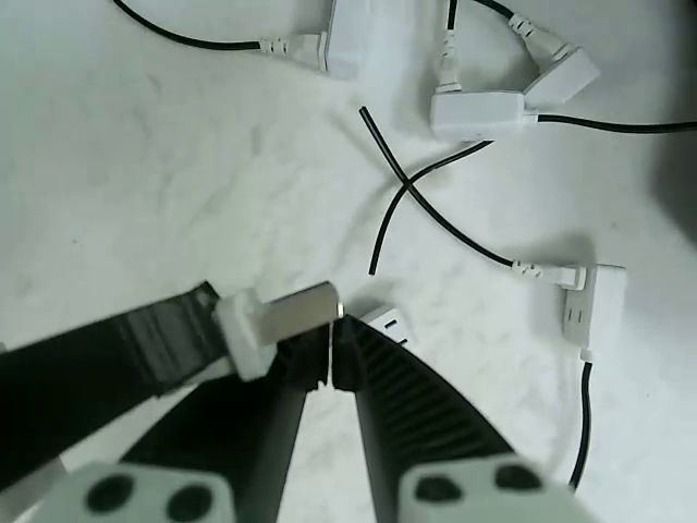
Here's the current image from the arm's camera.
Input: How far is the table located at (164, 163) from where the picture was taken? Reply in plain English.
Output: From the look of it, the table located at (164, 163) is 0.285m from the camera.
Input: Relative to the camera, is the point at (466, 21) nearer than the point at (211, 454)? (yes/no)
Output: No.
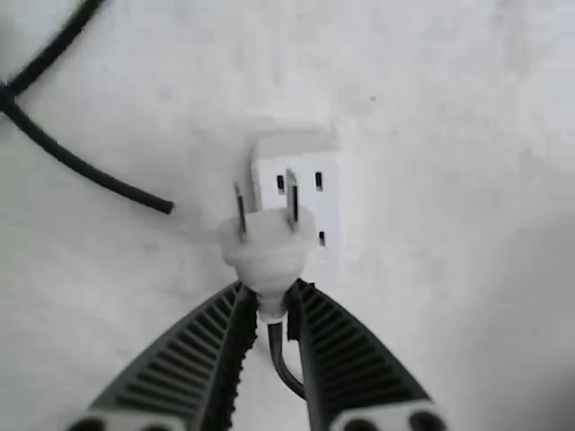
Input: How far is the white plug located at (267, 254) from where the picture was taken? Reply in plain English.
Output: From the look of it, the white plug located at (267, 254) is 0.107m from the camera.
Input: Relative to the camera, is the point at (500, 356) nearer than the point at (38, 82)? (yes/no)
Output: No.
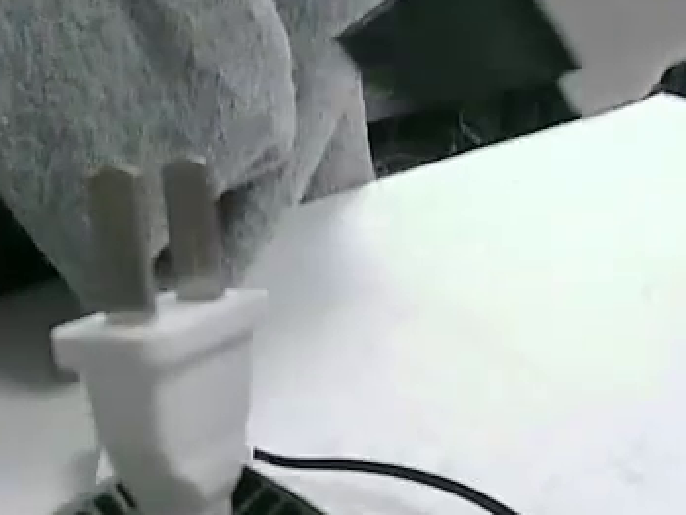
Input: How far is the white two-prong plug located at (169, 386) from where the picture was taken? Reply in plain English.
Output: From the look of it, the white two-prong plug located at (169, 386) is 0.104m from the camera.
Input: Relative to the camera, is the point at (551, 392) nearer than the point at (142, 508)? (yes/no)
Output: No.
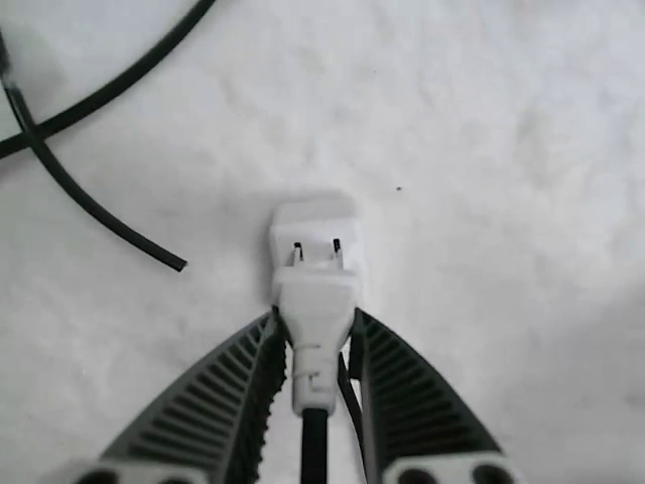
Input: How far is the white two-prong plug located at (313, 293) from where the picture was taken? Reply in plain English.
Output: From the look of it, the white two-prong plug located at (313, 293) is 0.117m from the camera.
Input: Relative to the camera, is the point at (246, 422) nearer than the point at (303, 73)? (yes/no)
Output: Yes.
